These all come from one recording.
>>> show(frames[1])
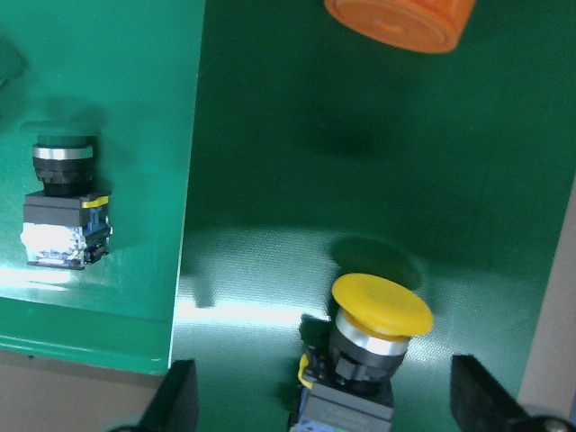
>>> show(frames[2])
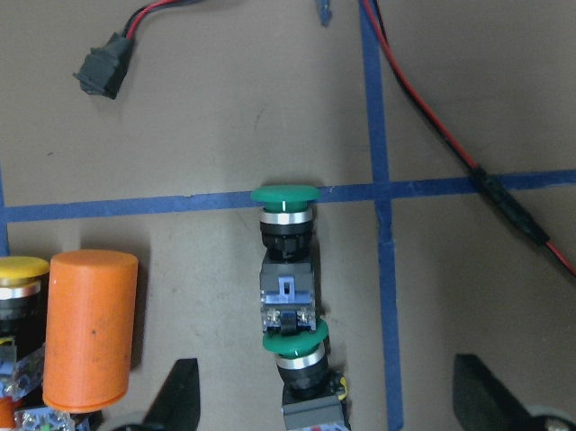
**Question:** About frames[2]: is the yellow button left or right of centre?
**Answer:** left

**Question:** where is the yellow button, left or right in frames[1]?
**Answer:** right

